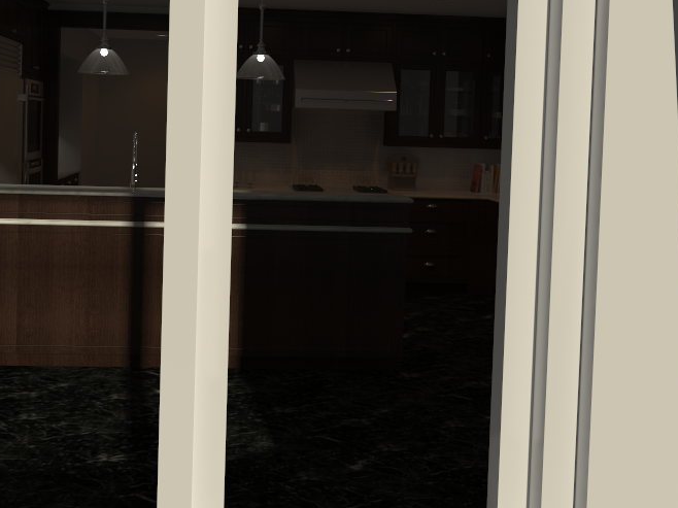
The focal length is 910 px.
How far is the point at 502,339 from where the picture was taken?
1.87 m

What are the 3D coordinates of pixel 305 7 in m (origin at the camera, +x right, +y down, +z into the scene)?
(-0.30, -2.25, 8.16)

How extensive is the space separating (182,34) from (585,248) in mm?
866

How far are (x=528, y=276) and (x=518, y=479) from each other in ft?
1.34

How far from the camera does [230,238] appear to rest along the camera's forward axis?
5.71 ft

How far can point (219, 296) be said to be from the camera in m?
1.75

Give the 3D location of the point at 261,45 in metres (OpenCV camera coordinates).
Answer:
(-0.49, -1.31, 5.63)

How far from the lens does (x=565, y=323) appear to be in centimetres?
180

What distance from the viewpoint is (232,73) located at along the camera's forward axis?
1.69m

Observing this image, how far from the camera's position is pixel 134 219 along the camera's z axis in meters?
5.43

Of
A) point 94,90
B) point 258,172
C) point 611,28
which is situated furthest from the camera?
point 94,90

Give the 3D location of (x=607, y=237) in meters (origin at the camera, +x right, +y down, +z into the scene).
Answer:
(0.50, -0.03, 1.74)

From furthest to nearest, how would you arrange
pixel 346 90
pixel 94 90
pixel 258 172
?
pixel 94 90 → pixel 258 172 → pixel 346 90

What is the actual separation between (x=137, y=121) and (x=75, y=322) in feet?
22.8

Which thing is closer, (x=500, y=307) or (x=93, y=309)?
(x=500, y=307)

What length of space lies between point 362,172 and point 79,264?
4006 mm

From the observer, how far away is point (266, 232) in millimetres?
5551

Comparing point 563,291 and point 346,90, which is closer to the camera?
point 563,291

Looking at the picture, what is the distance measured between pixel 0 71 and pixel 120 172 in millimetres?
5425

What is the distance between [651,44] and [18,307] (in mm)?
4554

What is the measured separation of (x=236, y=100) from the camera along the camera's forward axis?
8356 mm

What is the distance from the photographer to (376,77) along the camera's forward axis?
834 centimetres

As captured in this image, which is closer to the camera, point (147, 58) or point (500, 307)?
point (500, 307)
